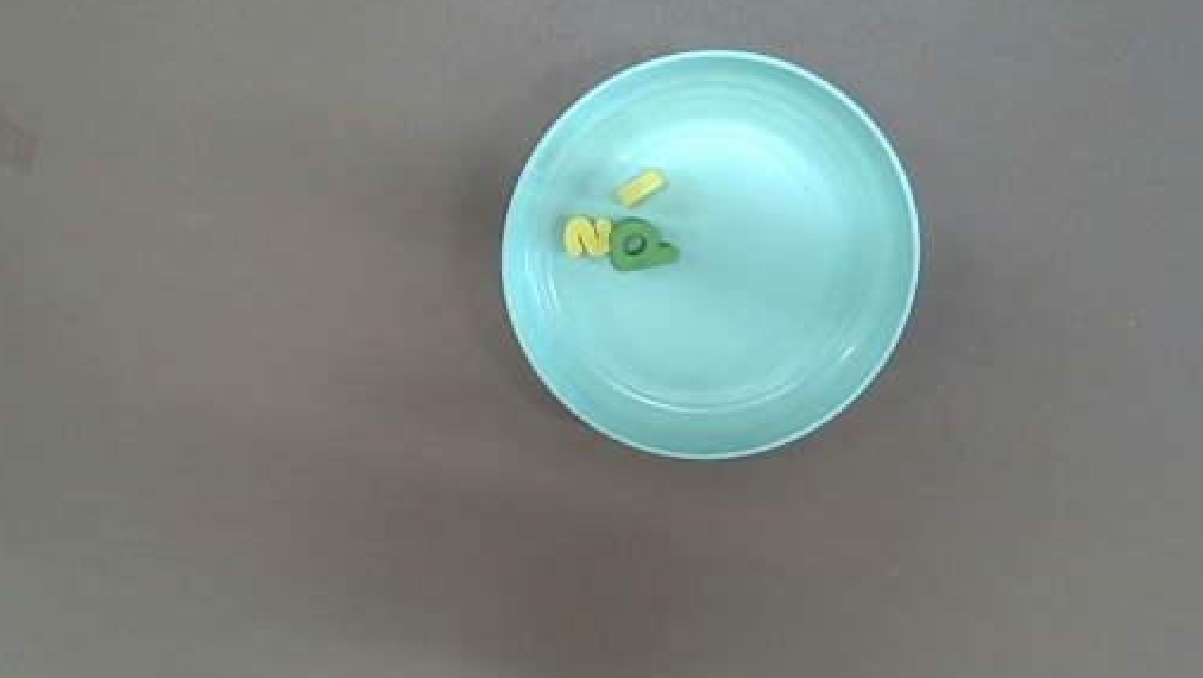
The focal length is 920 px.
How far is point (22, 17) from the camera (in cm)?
46.1
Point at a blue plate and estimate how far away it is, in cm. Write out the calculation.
Pixel: (728, 350)
Endpoints: (523, 348), (897, 161)
Span in the image = sqrt((897 - 523)**2 + (348 - 161)**2) = 418 px
Real span ~ 19.9 cm
Distance = focal length * real span / span in the image = 920 * 19.9 / 418 = 43.8 cm
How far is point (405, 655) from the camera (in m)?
0.565
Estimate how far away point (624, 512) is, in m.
0.518
